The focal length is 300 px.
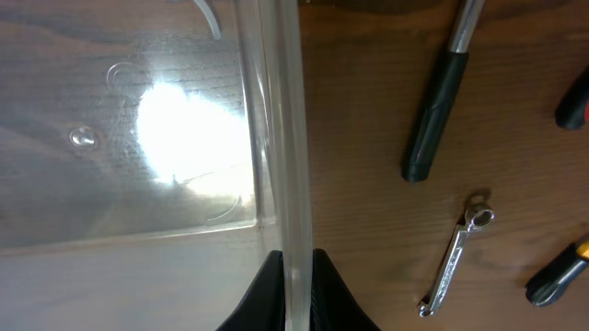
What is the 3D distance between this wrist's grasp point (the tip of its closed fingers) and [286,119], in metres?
0.091

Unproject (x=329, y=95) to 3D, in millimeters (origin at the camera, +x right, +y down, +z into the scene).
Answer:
(20, -37, 158)

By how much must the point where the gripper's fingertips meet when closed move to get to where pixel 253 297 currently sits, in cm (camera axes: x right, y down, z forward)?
(-0.8, -0.6, -3.1)

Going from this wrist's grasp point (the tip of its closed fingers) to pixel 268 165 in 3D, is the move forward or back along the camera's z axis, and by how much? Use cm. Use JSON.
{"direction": "forward", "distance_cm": 8.4}

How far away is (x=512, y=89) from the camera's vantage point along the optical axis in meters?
0.170

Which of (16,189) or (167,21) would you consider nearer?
(167,21)

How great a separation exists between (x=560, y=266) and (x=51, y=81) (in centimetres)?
41.9

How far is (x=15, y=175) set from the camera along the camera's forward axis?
0.162 m

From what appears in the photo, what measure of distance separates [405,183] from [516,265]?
187 mm

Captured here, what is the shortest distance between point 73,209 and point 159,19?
5.11 inches

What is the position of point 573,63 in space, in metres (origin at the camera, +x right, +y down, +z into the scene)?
(0.157, -0.056, 0.165)

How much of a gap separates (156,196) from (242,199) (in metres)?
0.052

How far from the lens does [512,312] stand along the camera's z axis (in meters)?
0.355

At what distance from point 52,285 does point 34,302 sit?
0.028m

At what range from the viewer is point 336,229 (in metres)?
0.223

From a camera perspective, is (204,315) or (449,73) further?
(204,315)

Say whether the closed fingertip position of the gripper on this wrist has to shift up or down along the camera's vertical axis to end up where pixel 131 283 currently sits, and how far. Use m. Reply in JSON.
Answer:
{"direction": "down", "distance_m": 0.058}

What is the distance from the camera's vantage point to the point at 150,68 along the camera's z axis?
0.454 ft

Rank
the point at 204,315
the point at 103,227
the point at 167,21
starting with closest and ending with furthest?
the point at 167,21 < the point at 103,227 < the point at 204,315

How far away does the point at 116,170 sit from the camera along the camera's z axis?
0.552 ft

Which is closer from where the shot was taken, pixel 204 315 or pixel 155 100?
pixel 155 100

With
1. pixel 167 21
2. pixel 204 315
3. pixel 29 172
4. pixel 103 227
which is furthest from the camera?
pixel 204 315

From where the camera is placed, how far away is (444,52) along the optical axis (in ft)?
0.483

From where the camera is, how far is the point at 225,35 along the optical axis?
13.4 centimetres

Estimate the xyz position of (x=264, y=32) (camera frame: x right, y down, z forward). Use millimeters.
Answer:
(-12, -60, 136)

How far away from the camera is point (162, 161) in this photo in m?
0.169

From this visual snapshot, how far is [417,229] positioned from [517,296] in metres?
0.205
